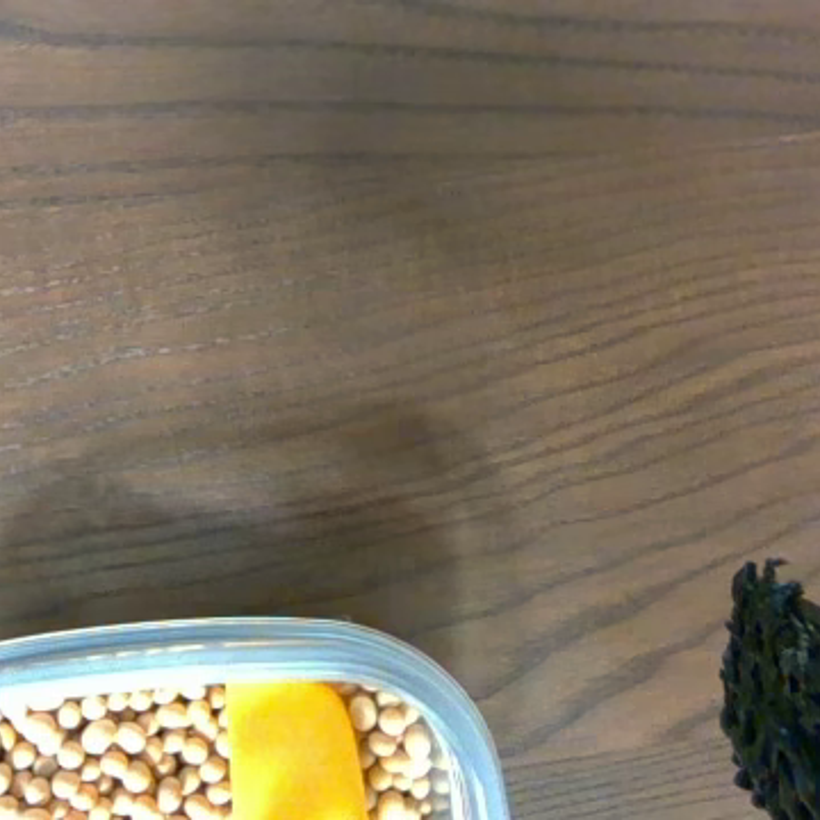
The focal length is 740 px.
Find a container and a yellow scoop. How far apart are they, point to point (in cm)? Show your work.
Container: at (217, 650), depth ≈ 16.2 cm
Yellow scoop: at (292, 741), depth ≈ 17.0 cm
Difference across the image ≈ 2.9 cm
Depth difference = 17.0 - 16.2 = 0.8 cm
Distance = sqrt(difference across the image^2 + depth difference^2) = sqrt(2.9^2 + 0.8^2) = 3.0 cm
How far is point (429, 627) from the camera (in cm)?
23.7
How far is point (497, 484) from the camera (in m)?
0.239
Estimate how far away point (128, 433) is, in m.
0.232
